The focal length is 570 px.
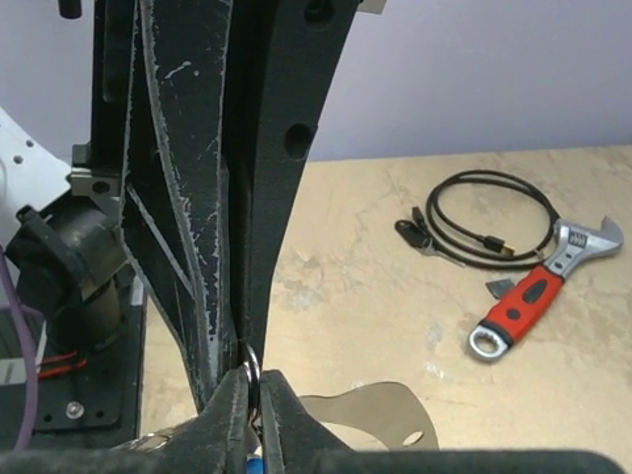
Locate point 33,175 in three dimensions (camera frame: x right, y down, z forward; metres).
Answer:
(-0.200, -0.044, 0.388)

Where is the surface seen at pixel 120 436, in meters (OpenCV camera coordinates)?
(-0.151, 0.153, 0.419)

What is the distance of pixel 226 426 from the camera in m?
0.09

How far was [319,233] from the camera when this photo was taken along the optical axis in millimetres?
623

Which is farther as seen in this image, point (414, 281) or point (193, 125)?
point (414, 281)

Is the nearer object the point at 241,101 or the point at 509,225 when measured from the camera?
the point at 241,101

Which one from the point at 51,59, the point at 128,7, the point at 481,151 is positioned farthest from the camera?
the point at 481,151

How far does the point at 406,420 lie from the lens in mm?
450

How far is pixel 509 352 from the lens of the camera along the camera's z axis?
0.51 metres

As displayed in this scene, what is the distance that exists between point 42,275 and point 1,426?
5.28 inches

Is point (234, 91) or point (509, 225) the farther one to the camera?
point (509, 225)

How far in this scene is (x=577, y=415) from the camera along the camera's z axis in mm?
471

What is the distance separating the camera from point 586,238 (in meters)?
0.61

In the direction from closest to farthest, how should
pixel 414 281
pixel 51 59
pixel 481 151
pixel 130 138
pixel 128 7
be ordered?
pixel 128 7
pixel 130 138
pixel 414 281
pixel 51 59
pixel 481 151

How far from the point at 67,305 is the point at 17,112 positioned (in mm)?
360

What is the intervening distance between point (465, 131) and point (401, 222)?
21.2 centimetres

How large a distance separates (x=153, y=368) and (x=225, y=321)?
359mm

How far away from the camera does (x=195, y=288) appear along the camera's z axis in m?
0.15

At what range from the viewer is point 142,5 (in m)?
0.13

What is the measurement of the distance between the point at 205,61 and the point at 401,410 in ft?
1.24

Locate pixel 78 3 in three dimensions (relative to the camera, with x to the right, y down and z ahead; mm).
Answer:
(-104, -102, 243)

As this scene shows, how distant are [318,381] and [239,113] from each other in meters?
0.36

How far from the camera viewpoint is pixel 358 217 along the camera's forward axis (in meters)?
0.65
